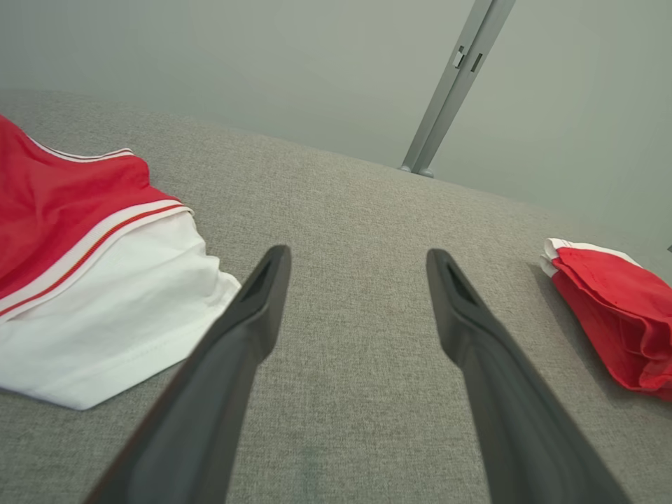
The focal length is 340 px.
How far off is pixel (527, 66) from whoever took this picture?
Pixel (527, 66) sits about 25 in away.
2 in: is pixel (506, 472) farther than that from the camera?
Yes.
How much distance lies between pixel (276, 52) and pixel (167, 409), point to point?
23 in
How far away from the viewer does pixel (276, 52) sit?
About 21 in from the camera.
